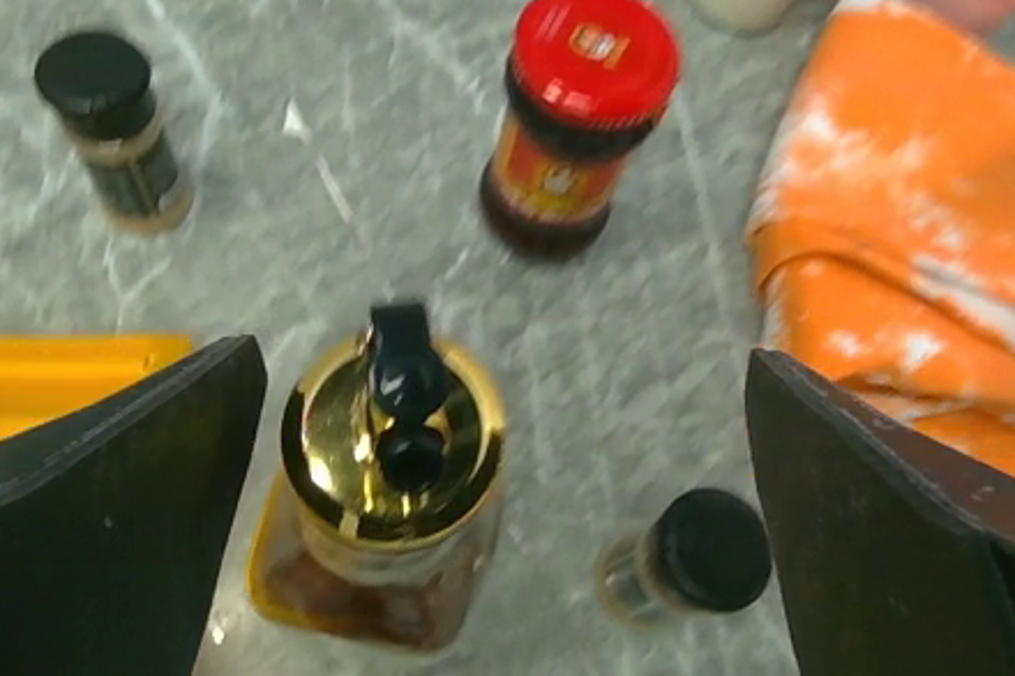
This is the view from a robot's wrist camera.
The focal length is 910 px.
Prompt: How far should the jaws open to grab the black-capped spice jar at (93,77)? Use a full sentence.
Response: The breadth of the black-capped spice jar at (93,77) is about 1.4 inches.

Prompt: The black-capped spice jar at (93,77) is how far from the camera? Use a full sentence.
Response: Seen from the camera, the black-capped spice jar at (93,77) lies at a depth of 13.2 inches.

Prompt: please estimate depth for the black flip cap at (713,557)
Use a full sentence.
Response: The camera sees the black flip cap at (713,557) at a depth of 11.7 inches.

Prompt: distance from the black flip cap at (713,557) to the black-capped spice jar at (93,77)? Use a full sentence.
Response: distance from the black flip cap at (713,557) to the black-capped spice jar at (93,77) is roughly 11.1 inches

